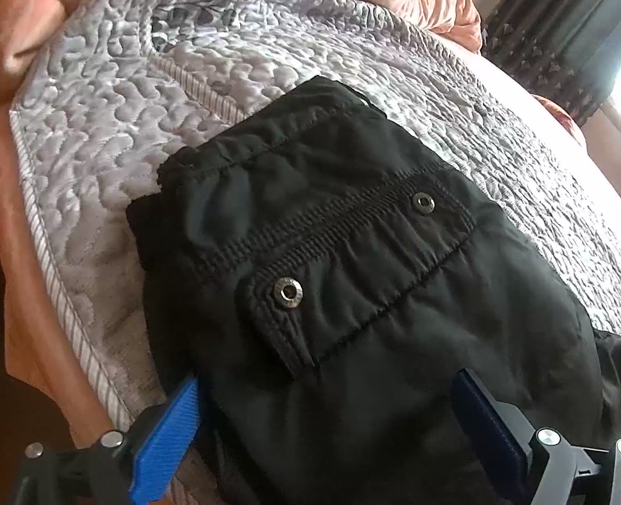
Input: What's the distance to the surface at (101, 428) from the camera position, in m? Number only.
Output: 0.097
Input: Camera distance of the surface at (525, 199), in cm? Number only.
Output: 28.6
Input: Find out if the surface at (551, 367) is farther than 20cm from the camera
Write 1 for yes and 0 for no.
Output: 0
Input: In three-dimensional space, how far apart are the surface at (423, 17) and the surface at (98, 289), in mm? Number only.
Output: 1002
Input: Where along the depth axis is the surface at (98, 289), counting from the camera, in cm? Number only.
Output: 12.6
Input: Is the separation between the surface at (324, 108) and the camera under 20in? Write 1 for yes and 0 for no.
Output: 1
